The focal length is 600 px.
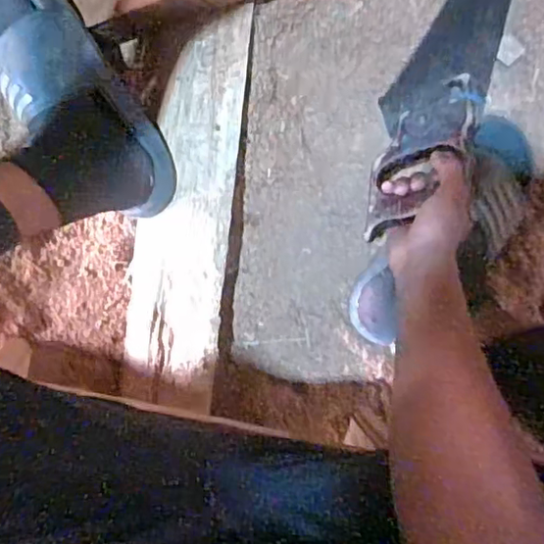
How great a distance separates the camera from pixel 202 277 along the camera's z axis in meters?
0.611

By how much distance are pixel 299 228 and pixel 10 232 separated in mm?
315

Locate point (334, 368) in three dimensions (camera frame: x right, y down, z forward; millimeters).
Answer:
(63, 102, 694)

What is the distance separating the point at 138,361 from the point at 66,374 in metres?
0.077

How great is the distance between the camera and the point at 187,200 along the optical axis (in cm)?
59.8

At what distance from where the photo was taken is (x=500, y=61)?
671 millimetres

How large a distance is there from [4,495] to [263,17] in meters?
0.481

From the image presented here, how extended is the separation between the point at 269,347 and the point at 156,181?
0.231 meters

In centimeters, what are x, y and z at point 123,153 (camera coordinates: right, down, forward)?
(-14.5, -11.5, 55.5)

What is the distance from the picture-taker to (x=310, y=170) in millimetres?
662

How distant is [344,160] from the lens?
67.2cm

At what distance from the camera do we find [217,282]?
2.002ft

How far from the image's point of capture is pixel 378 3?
63.1 cm

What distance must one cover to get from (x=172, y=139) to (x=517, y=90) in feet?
1.240

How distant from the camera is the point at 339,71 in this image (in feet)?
2.119

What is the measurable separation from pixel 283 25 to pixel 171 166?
18.6cm

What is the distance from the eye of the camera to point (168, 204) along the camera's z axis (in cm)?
59.9

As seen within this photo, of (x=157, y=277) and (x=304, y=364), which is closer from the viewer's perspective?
(x=157, y=277)

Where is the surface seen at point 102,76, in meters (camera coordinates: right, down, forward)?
(-0.157, -0.180, 0.522)
